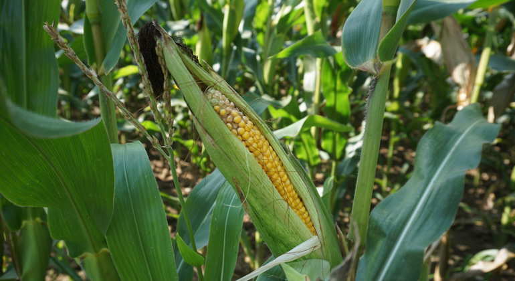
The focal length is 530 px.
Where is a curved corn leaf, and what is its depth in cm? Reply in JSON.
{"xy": [189, 253], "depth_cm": 47.6}
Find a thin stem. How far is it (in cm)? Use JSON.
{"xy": [156, 116], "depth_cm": 43.8}
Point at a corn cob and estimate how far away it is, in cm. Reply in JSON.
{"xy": [259, 151], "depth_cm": 46.9}
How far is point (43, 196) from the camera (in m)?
0.481
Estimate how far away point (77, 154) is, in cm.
45.8
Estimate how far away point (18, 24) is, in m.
0.540
